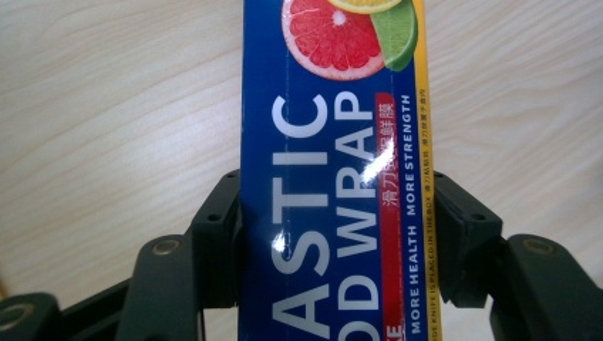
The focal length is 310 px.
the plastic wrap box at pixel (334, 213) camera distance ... 0.082 meters
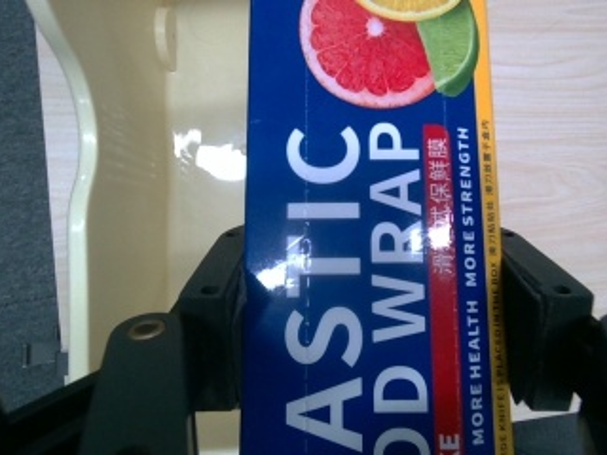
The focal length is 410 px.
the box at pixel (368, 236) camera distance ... 0.084 meters
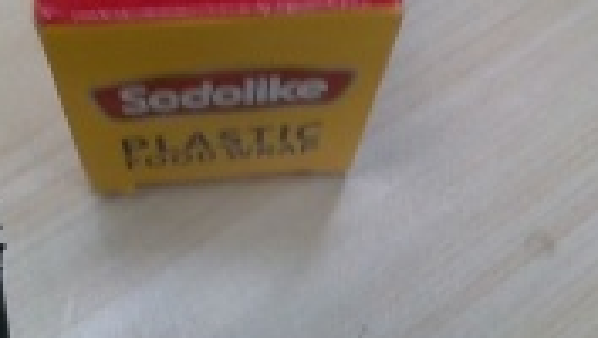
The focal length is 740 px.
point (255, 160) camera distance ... 0.142 meters
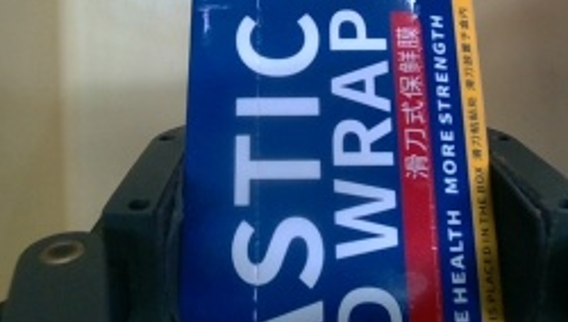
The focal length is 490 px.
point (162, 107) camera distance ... 0.238 meters
